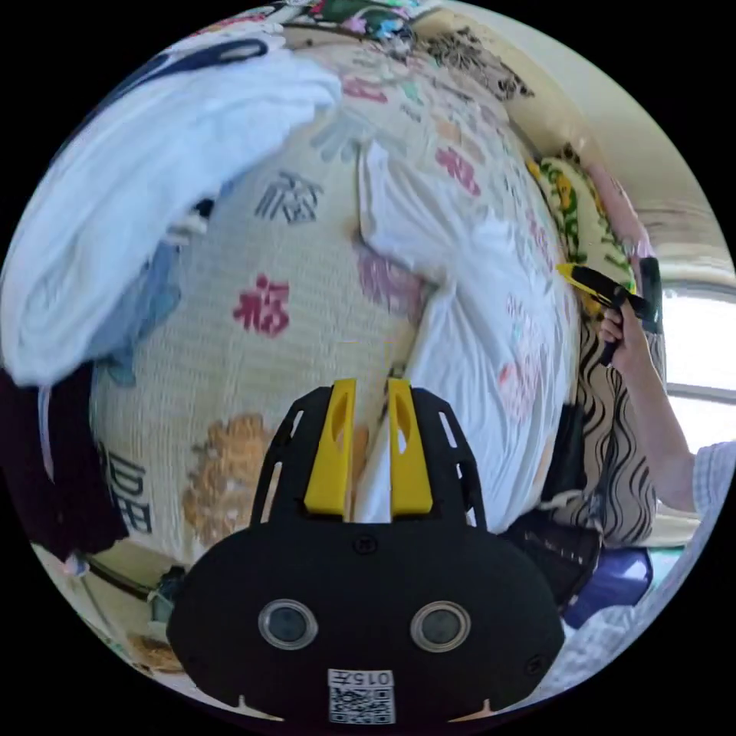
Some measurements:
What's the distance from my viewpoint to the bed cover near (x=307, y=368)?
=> approx. 18.8 cm
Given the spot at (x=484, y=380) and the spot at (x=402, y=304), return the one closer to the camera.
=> the spot at (x=402, y=304)
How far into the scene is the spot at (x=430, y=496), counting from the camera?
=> approx. 6.3 cm
